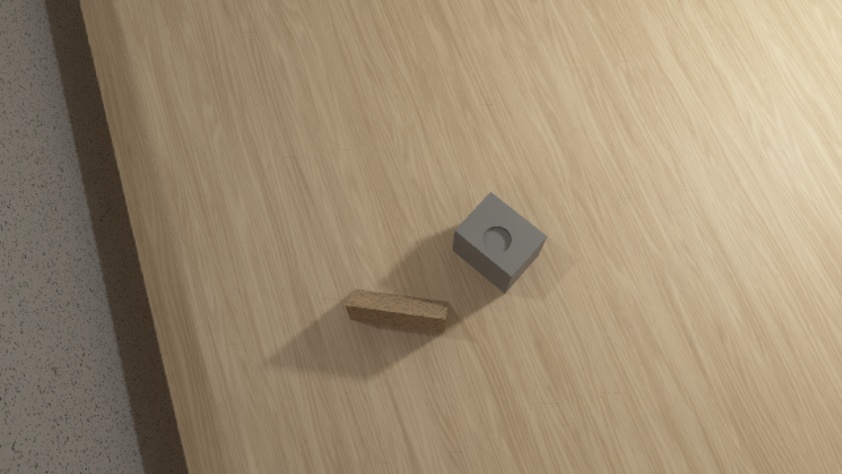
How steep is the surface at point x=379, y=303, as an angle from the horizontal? 59°
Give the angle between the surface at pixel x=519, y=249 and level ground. 1°
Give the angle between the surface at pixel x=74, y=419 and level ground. 90°
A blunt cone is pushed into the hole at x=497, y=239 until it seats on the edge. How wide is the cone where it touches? 3.5 cm
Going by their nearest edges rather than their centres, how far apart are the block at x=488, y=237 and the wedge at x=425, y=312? 5.7 cm
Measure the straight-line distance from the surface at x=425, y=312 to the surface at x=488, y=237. 12.2 cm
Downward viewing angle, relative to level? 70°
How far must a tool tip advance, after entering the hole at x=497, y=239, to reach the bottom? 0.6 cm
